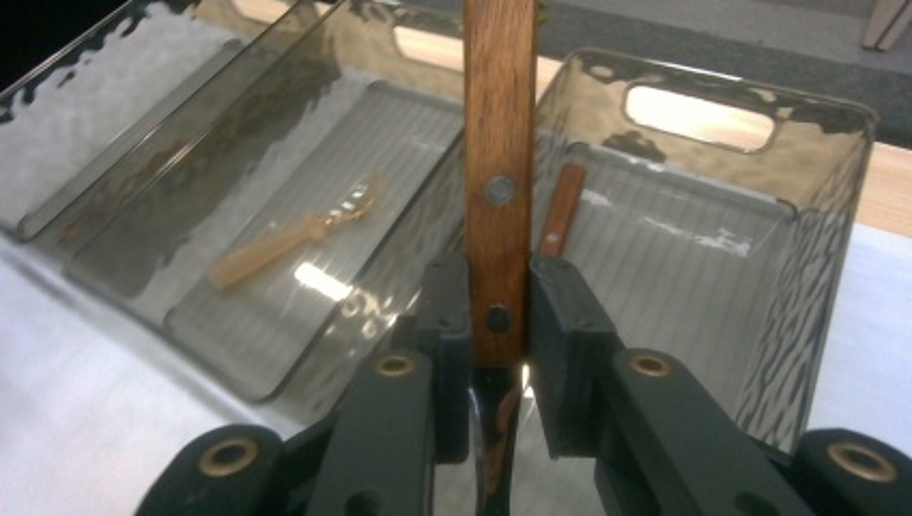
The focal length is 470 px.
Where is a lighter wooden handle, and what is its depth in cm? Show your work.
Pixel: (248, 259)
Edge pixels: (209, 280), (324, 221)
Apparent span = √((324 − 209)² + (280 − 221)²) = 129 px
Physical span ≈ 8.3 cm
Depth = focal length × physical span / apparent span = 470 × 8.3 / 129 = 30.2 cm
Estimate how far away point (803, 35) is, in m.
1.346
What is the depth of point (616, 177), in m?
0.321
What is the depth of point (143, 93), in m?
0.419
